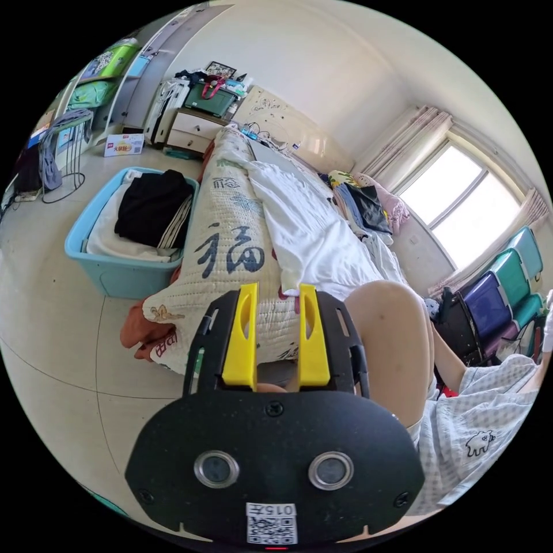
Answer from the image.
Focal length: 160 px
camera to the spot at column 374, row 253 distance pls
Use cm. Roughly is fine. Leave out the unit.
65

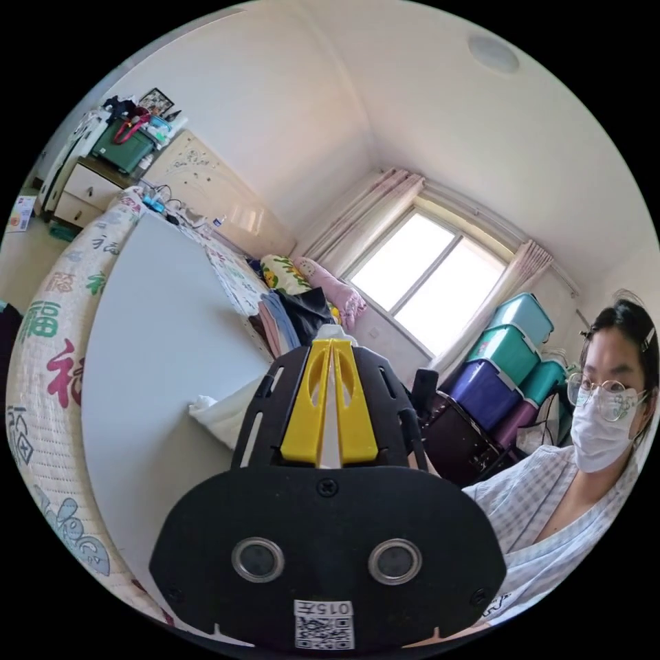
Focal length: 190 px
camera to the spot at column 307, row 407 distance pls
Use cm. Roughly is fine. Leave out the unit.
8

